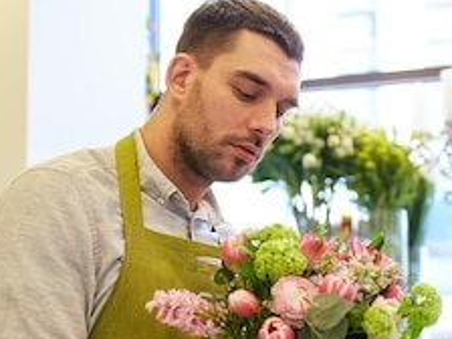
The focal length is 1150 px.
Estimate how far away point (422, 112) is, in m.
3.879
